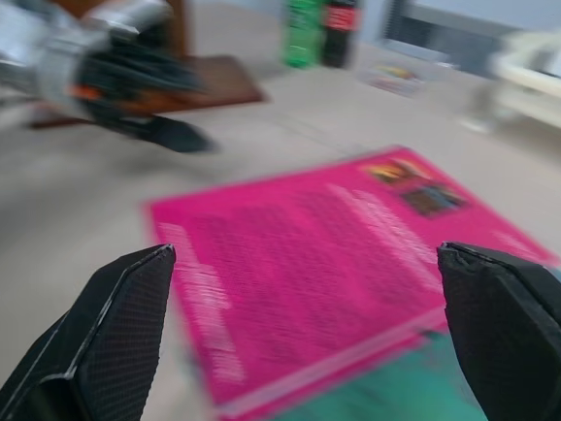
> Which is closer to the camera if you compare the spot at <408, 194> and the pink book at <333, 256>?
The pink book at <333, 256>
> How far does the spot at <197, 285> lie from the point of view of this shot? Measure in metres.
Around 0.265 m
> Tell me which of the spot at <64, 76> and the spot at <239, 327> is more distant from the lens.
The spot at <64, 76>
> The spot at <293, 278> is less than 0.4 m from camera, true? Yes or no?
Yes
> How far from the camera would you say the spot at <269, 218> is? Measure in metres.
Around 0.325 m
